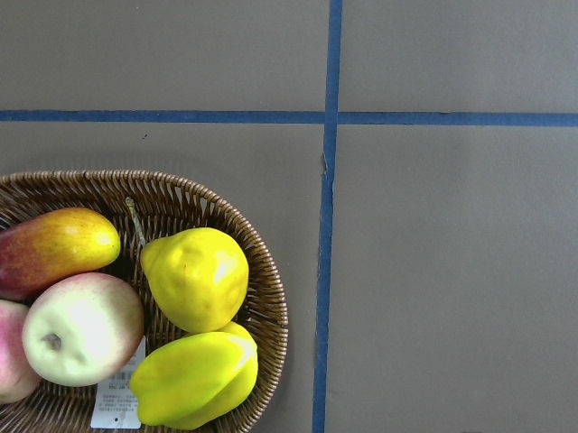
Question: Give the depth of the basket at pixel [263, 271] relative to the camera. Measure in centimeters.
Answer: approximately 31.3 centimeters

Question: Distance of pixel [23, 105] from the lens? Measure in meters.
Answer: approximately 0.373 meters

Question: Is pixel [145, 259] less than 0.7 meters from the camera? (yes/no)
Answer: yes

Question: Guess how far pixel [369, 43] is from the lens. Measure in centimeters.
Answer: approximately 33.6 centimeters

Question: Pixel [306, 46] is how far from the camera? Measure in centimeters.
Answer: approximately 34.2 centimeters

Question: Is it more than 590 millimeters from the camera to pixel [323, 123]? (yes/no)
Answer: no

